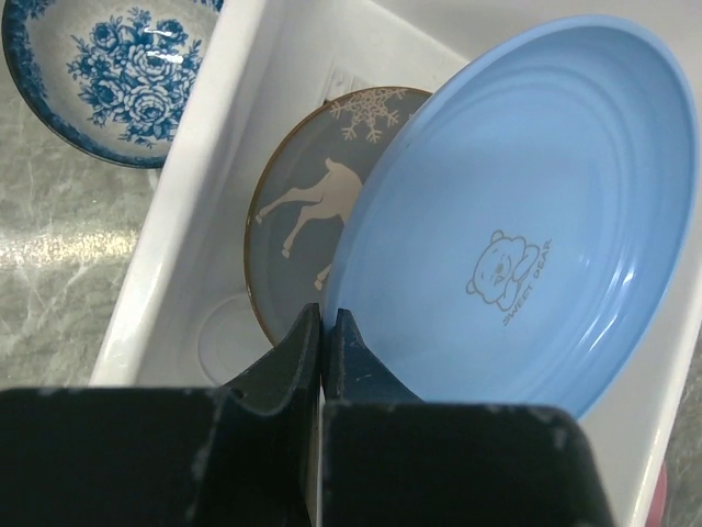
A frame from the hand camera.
the surface at (569,223) observed depth: 19.9 cm.
more distant of the surface at (590,317) / the surface at (29,337): The surface at (29,337).
the surface at (190,346) compared to the surface at (658,272), nearer: The surface at (658,272).
farther from viewpoint the surface at (663,111) vs the surface at (29,44): The surface at (29,44).
true distance the surface at (29,44) to the surface at (190,346): 18.5 cm.
